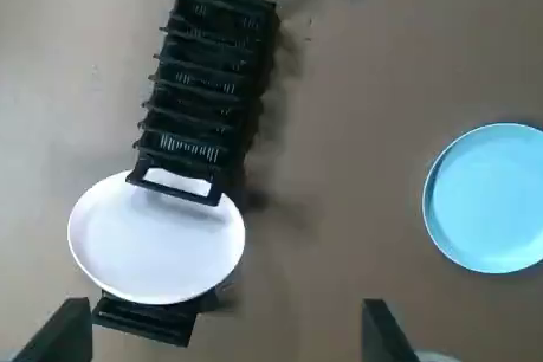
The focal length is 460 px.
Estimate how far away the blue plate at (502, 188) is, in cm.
56.8
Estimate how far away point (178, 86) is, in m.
0.512
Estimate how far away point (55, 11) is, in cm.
54.8
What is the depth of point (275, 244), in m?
0.579
